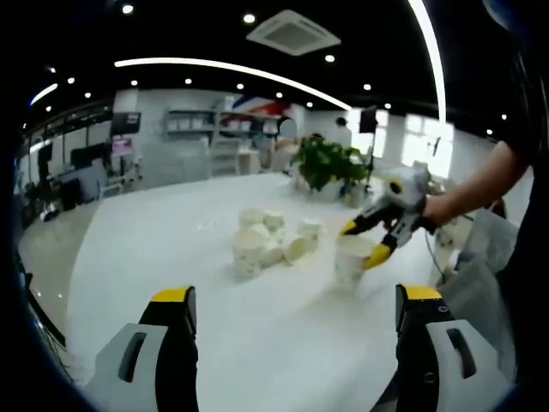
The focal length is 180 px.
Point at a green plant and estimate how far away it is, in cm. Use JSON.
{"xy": [324, 162], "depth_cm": 75.7}
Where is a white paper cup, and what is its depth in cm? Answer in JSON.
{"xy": [353, 248], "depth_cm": 28.2}
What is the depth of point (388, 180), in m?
0.282
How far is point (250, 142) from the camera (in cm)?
505.1
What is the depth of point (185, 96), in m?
3.539
